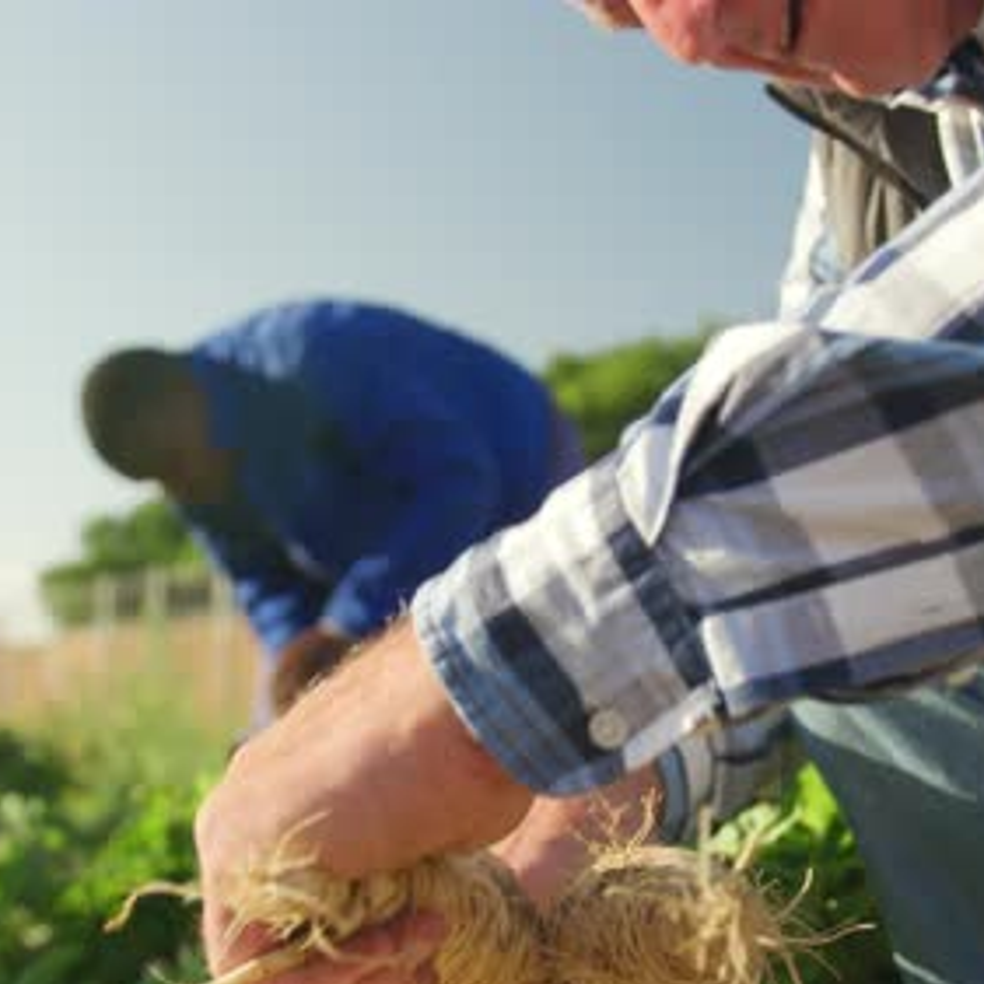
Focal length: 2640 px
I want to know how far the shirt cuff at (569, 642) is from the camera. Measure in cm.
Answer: In camera coordinates, the shirt cuff at (569, 642) has a depth of 108.0cm.
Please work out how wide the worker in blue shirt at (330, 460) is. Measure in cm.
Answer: The width of the worker in blue shirt at (330, 460) is 52.3cm.
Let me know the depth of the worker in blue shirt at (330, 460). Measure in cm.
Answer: The camera sees the worker in blue shirt at (330, 460) at a depth of 368.6cm.
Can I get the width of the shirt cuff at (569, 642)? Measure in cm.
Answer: A grasp on the shirt cuff at (569, 642) requires a jaw opening of about 11.1cm.
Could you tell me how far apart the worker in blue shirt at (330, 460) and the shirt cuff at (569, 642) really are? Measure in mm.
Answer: From the worker in blue shirt at (330, 460) to the shirt cuff at (569, 642) it is 2630mm.
